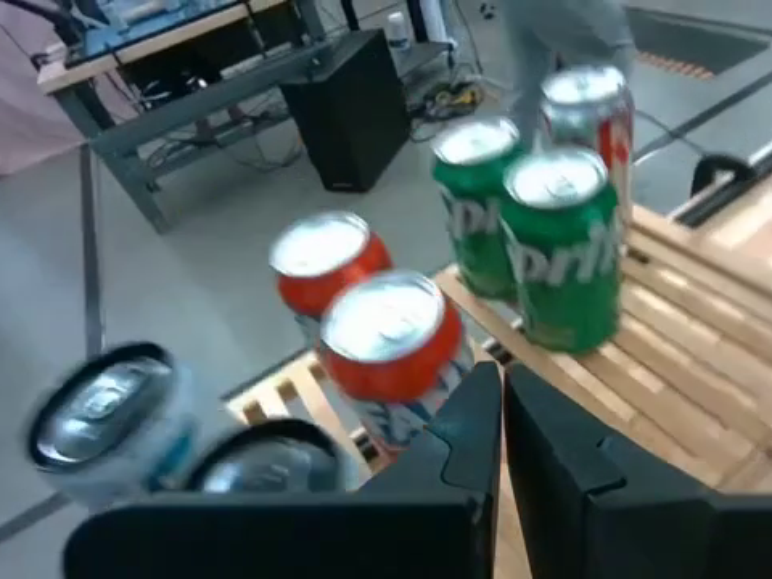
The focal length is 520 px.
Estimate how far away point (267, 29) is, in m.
2.567
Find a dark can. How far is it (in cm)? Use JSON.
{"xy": [114, 425], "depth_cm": 17.3}
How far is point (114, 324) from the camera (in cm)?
224.6
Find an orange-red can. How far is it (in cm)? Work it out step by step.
Position in the image: (328, 251)
Edges: (284, 302), (364, 221)
Apparent size = √((364 − 284)² + (302 − 221)²) = 114 px
Actual size ≈ 6.1 cm
Depth = focal length × actual size ÷ apparent size = 520 × 6.1 ÷ 114 = 27.8 cm
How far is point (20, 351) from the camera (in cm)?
226.4
